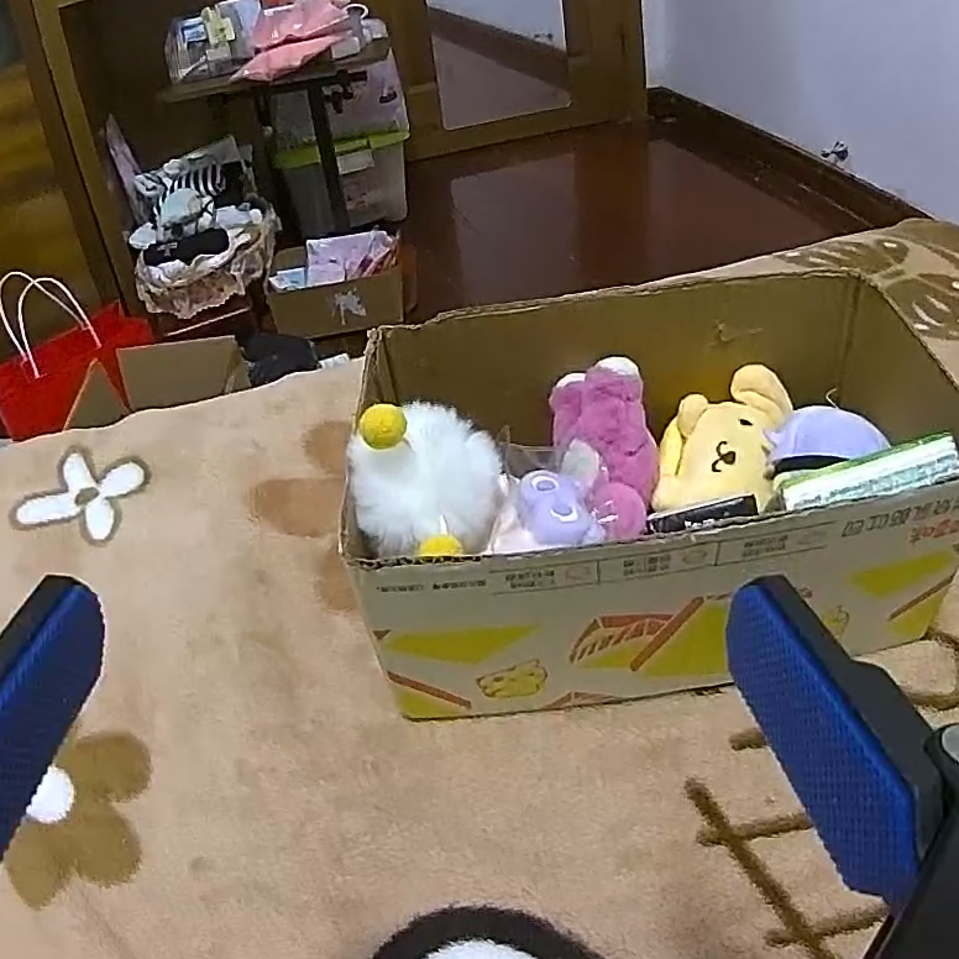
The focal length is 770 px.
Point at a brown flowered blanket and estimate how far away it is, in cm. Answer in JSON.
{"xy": [237, 822], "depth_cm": 26.7}
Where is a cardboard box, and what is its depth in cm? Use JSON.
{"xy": [614, 621], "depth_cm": 25.4}
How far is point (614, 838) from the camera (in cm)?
24.2
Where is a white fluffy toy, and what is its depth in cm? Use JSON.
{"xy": [423, 465], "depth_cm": 26.5}
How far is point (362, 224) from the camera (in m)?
1.710
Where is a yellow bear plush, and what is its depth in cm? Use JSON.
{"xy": [711, 447], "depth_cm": 33.0}
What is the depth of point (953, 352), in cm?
41.4
